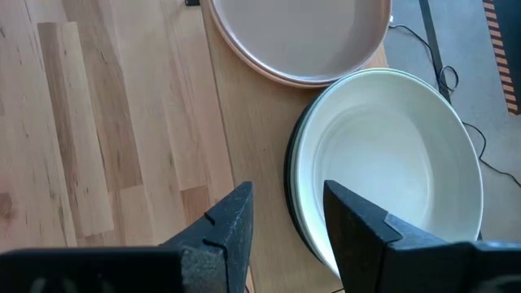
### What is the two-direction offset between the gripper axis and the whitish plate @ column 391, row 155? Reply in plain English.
To center the whitish plate @ column 391, row 155 on the tool axis, the gripper moves 11.3 centimetres to the right and 4.2 centimetres down.

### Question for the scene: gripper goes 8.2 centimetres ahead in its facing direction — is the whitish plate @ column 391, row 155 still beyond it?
yes

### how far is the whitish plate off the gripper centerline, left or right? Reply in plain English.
To be in line with the whitish plate, the fingertips should slide 11.3 centimetres to the right.

